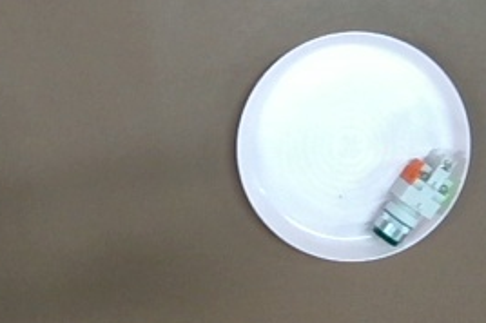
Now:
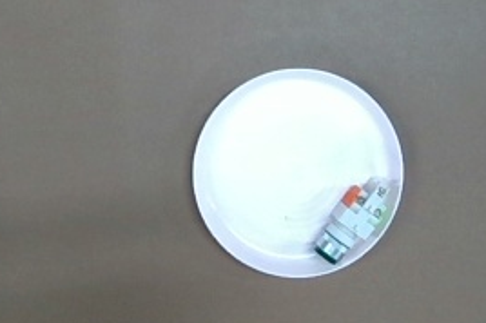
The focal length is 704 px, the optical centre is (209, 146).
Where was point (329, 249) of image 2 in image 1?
[389, 230]
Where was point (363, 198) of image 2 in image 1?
[427, 173]
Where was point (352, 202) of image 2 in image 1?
[414, 178]
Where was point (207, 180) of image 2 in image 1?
[253, 157]
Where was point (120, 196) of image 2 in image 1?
[158, 179]
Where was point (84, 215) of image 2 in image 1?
[119, 199]
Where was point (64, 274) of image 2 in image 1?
[100, 264]
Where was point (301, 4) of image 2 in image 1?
out of view
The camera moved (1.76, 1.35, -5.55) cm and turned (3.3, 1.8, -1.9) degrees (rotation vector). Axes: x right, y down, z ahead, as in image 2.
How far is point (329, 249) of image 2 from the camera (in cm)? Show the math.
In image 1: (389, 230)
Lens distortion: small
Corrected for the turn = (389, 230) rotated by (-3.3, -1.8, 1.9) degrees = (364, 276)
Shift in x = 364 - 329 = 35 px
Pixels from centre = 364 - 209 = 155 px
Depth = (focal length * move right - pixels from centre * move ahead) / shift = (704 * 1.76 - 155 * (-5.55)) / 35 = (1239.04 - (-860.25)) / 35 = 2099.29 / 35 = 60.0 cm
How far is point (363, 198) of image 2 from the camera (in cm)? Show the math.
In image 1: (427, 173)
Lens distortion: small
Corrected for the turn = (427, 173) rotated by (-3.3, -1.8, 1.9) degrees = (402, 220)
Shift in x = 402 - 363 = 39 px
Pixels from centre = 402 - 209 = 193 px
Depth = (focal length * move right - pixels from centre * move ahead) / shift = (704 * 1.76 - 193 * (-5.55)) / 39 = (1239.04 - (-1071.15)) / 39 = 2310.19 / 39 = 59.2 cm
